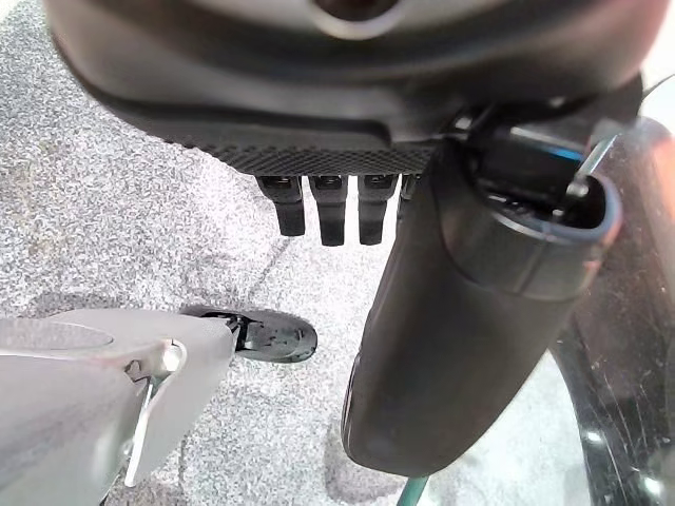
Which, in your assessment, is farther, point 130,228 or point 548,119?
point 130,228

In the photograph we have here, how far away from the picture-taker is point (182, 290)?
452 millimetres

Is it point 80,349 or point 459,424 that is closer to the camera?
point 459,424

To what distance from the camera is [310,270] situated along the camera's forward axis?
51.2 centimetres

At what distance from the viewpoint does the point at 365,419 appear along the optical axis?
8.1cm

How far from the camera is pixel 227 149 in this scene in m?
0.071

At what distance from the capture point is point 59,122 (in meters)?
0.444

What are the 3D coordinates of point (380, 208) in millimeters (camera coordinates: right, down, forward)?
(15, -30, 162)

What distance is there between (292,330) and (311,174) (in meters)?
0.391

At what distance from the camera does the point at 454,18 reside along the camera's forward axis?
0.040m

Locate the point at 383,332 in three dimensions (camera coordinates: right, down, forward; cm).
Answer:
(0.7, 1.4, 6.8)

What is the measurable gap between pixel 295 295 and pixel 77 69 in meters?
0.460

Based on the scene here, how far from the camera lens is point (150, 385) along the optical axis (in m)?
0.155

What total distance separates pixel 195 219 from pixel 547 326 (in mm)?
497

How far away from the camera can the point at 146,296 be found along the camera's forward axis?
1.431ft

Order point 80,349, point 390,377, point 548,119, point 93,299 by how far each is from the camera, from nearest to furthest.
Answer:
point 548,119 → point 390,377 → point 80,349 → point 93,299

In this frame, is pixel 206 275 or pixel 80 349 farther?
pixel 206 275

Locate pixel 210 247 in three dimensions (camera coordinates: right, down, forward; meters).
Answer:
(-0.208, -0.029, 0.471)

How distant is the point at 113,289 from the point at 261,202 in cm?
23.1

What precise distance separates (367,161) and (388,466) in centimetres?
8.5

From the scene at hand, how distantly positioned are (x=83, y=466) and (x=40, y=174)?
1.625 feet

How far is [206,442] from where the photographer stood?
17.01 inches

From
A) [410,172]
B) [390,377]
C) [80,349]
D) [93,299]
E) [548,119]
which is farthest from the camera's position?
[93,299]
